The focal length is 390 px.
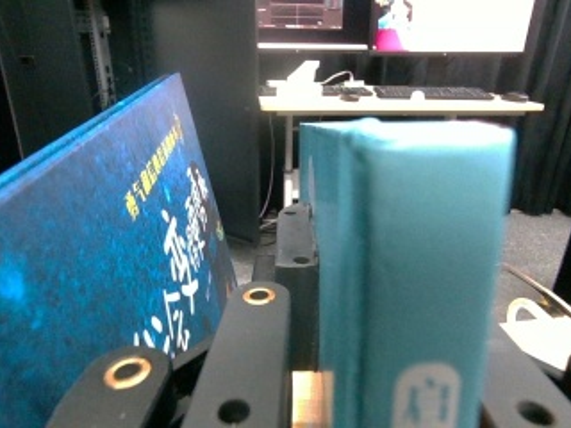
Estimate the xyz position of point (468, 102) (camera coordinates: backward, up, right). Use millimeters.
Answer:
(-1372, 400, 655)

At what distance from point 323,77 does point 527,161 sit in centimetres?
130.2

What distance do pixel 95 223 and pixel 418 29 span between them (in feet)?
5.711

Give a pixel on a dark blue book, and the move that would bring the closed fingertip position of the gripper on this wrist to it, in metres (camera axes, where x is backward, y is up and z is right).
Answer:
(63, 295), offset (0.044, -0.007, -0.051)

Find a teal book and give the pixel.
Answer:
(413,268)

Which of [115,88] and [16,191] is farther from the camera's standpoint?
[115,88]

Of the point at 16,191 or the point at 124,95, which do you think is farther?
the point at 124,95

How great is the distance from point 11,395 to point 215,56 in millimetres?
1543

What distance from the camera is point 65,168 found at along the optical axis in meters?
0.079

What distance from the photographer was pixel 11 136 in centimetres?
99.0

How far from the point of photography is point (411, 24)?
5.057 feet

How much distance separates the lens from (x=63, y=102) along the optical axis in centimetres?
116.1

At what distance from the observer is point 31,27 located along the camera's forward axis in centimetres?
106.6

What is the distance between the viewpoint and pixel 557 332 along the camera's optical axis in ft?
1.474

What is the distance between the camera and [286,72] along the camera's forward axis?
63.08 inches

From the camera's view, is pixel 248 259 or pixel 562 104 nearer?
pixel 248 259

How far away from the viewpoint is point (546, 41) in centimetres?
192.0

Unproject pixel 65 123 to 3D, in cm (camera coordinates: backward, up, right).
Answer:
(-118.8, 27.5, -67.2)

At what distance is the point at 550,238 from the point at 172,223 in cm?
237.1
